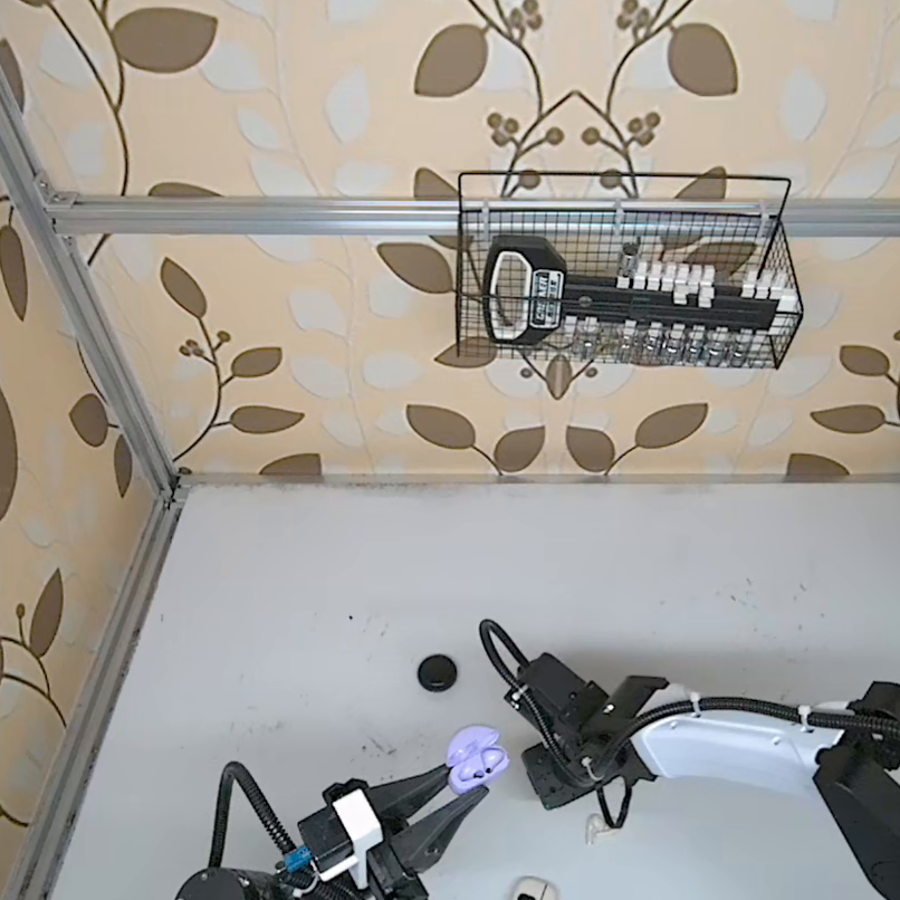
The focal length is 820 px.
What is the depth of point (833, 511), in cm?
119.8
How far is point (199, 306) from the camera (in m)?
1.041
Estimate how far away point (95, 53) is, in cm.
82.5
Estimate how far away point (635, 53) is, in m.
0.820
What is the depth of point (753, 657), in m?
1.034
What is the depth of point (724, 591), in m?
1.094
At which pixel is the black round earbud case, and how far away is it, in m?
(437, 672), 1.010 m
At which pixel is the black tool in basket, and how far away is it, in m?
(528, 296), 0.853 m
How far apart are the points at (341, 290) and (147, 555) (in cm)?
49.4
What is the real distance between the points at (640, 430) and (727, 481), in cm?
16.2
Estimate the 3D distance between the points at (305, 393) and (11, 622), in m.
0.466
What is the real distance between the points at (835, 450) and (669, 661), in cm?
45.1
